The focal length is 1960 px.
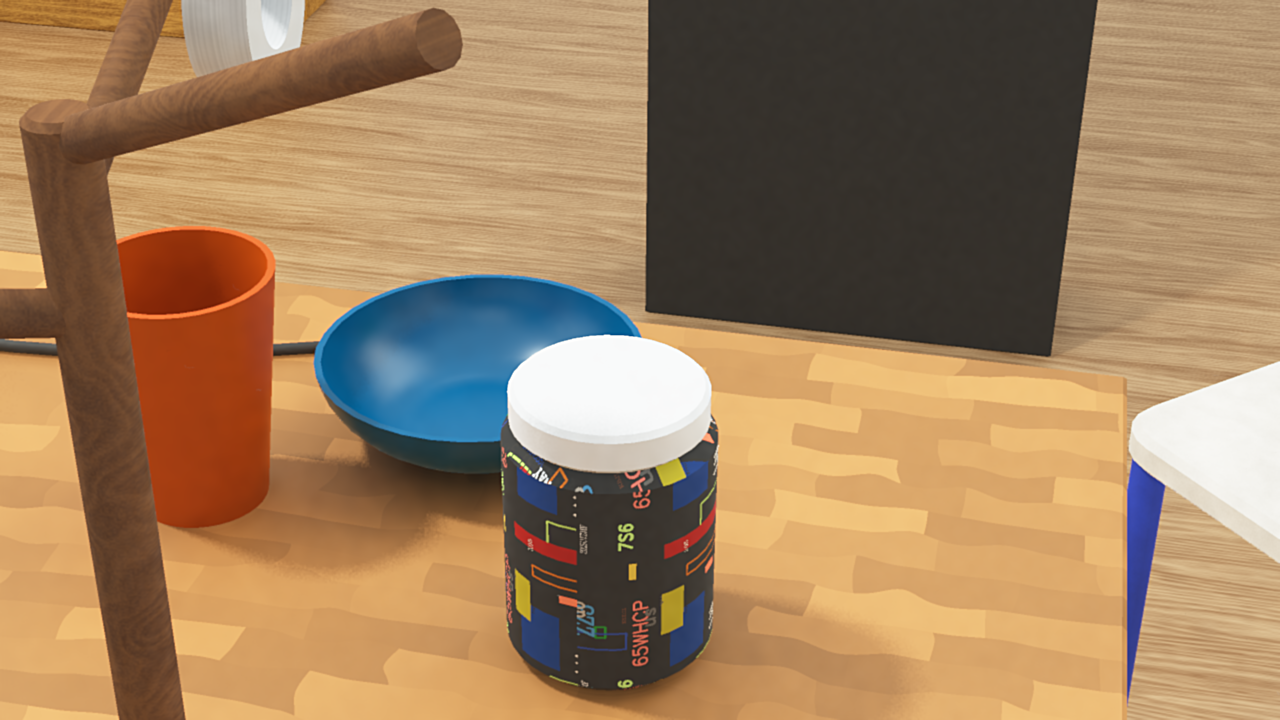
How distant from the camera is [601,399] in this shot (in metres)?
0.67

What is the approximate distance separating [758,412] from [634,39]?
262.4cm

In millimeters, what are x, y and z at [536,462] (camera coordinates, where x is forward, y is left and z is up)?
(663, 35, -35)

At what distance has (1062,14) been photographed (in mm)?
2260

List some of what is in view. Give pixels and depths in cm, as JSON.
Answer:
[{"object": "jar", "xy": [609, 511], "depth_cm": 65.7}]

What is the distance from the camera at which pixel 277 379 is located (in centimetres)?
88.8

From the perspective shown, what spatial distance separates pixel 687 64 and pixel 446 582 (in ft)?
5.57

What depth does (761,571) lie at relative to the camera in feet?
2.51

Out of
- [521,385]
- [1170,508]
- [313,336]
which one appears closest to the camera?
[521,385]

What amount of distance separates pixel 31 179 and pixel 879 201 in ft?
6.58

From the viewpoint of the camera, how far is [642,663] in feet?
2.27

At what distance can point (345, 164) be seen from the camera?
297.2cm

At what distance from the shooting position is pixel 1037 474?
2.710 feet

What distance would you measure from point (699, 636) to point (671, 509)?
0.07 m

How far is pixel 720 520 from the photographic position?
79.5 cm

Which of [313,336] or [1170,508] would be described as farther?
[1170,508]

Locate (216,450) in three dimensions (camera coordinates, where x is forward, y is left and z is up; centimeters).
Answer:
(76.8, 16.6, -3.6)

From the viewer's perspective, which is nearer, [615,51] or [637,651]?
[637,651]
